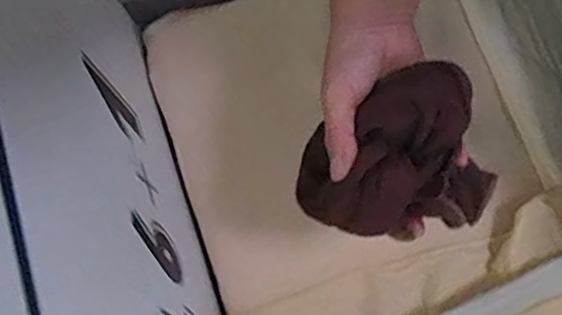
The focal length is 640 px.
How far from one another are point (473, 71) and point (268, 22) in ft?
0.729

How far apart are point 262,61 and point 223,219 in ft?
0.540

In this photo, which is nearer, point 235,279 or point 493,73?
point 235,279

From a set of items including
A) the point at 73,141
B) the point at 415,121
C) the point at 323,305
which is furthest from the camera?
the point at 73,141

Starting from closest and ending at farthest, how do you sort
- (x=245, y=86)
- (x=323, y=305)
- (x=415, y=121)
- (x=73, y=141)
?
(x=415, y=121) < (x=323, y=305) < (x=245, y=86) < (x=73, y=141)

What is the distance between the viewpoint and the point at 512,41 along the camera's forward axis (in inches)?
26.27

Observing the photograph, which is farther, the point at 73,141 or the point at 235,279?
the point at 73,141

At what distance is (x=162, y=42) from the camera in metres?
0.695

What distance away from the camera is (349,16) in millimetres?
419

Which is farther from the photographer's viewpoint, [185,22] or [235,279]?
[185,22]

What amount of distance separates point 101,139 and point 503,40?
0.468m

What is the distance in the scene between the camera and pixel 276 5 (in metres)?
0.692

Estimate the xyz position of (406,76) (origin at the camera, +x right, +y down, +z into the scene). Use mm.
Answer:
(83, -53, 422)

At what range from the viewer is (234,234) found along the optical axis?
0.632 metres

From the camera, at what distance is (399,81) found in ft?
1.379

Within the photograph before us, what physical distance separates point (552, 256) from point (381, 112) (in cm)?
27.5

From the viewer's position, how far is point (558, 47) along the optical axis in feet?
2.162

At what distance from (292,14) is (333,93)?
0.904 feet

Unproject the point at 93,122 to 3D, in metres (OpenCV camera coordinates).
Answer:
(-0.221, -0.041, 0.757)

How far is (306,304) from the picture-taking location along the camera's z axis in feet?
1.914

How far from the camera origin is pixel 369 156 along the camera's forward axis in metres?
0.401

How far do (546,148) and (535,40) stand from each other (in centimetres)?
11.3

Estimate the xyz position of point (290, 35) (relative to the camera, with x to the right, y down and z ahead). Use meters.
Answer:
(0.010, -0.127, 0.665)
